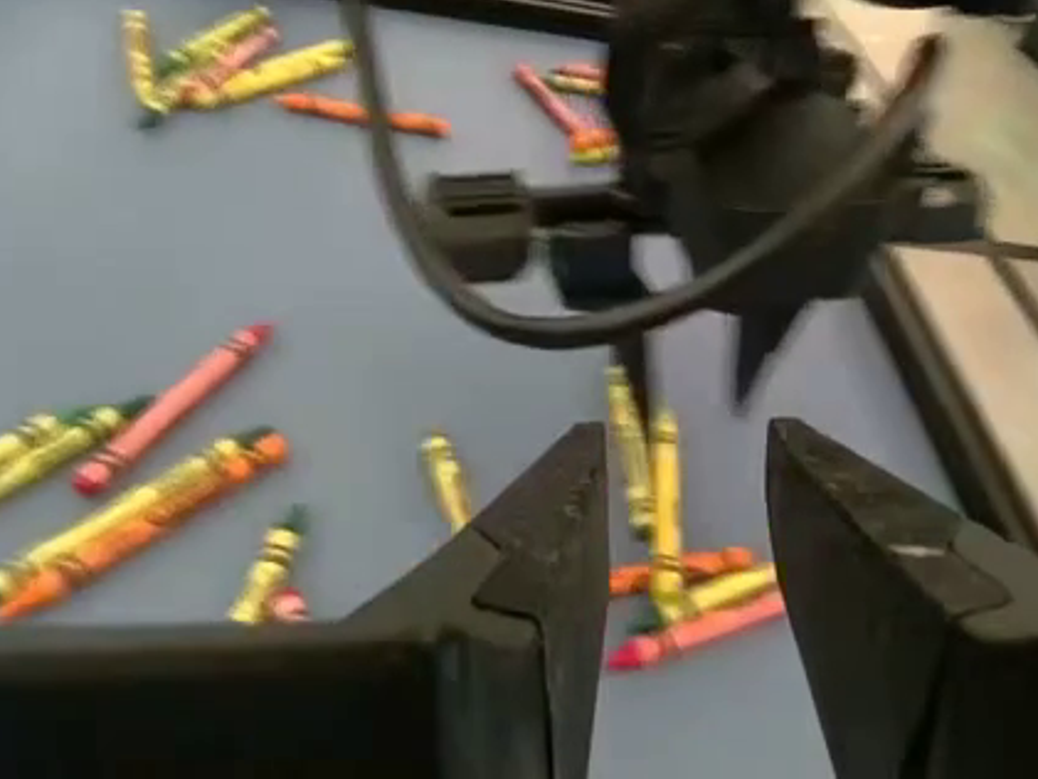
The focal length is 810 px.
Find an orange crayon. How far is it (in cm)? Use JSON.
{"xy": [299, 102], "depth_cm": 42.7}
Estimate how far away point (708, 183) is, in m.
0.21
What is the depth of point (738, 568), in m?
0.29
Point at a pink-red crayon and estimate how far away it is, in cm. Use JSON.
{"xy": [223, 361], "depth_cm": 30.1}
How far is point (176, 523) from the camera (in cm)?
26.0
